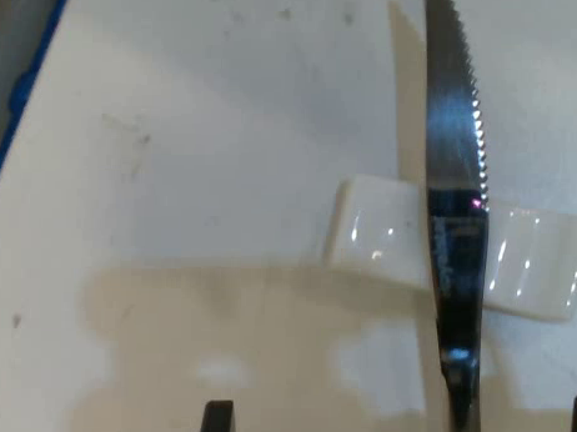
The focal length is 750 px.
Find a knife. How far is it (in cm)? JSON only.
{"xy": [456, 179], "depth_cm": 22.8}
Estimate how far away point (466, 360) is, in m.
0.236
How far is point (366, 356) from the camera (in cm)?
25.0
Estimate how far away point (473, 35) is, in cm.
24.7
